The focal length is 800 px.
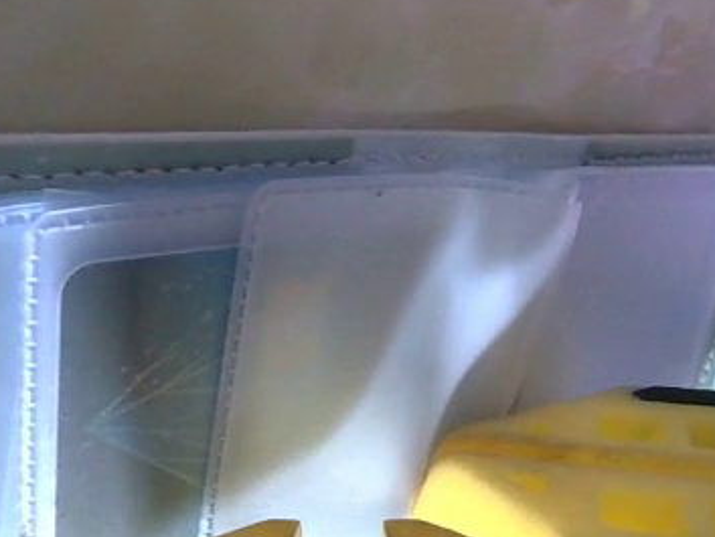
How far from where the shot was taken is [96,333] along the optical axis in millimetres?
79

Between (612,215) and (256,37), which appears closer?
(256,37)

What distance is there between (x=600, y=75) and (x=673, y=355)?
0.066 m

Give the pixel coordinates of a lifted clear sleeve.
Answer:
[373,363]

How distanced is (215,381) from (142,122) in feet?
0.100

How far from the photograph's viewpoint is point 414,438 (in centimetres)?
11.4

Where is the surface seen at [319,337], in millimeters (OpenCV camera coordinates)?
(-5, 8, 98)

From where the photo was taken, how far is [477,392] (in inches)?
4.70

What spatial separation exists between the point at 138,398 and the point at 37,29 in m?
0.039

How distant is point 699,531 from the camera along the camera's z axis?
0.310ft

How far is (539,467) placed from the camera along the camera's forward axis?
10.9 cm

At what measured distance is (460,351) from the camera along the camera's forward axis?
0.113 meters

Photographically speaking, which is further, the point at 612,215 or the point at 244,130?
the point at 612,215

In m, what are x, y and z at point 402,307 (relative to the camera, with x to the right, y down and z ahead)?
(0.006, 0.005, 0.104)

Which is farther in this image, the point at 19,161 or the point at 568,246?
the point at 568,246

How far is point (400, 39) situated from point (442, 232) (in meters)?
0.025

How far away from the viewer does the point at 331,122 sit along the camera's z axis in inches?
3.73

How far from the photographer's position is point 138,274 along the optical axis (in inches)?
3.16
